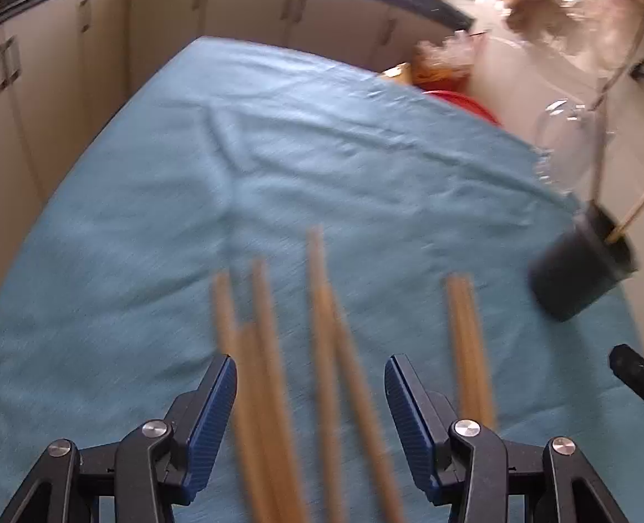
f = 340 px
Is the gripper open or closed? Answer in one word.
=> Open
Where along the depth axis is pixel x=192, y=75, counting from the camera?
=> 0.345 m
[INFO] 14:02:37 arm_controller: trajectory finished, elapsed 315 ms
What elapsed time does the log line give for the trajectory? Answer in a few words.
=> 315 ms
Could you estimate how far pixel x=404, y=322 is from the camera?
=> 0.225 m
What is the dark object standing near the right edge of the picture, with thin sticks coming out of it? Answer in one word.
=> Cup
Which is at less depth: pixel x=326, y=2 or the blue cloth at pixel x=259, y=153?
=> the blue cloth at pixel x=259, y=153
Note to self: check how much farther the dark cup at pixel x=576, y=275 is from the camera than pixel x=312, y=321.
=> 0.037 m
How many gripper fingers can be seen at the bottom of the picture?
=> There are two gripper fingers.
